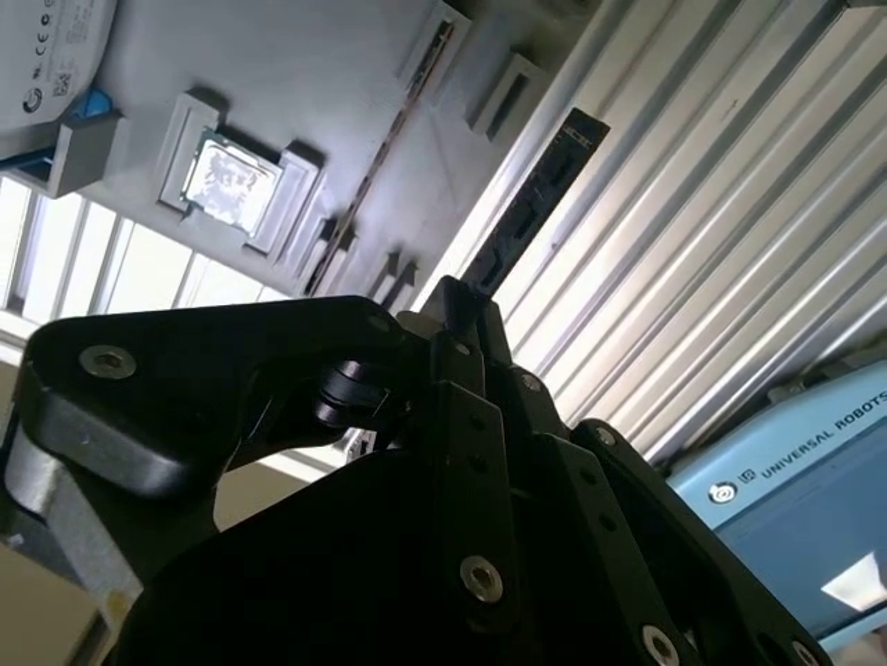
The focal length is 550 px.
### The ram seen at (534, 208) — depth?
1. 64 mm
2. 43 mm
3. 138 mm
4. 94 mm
3.

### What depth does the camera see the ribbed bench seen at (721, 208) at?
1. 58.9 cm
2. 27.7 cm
2.

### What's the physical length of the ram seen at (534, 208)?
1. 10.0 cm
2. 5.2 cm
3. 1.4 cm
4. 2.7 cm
2.

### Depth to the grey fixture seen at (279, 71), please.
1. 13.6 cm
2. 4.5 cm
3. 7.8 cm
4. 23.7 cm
4.

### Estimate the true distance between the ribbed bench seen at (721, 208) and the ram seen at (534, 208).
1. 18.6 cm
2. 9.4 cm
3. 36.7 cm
1.

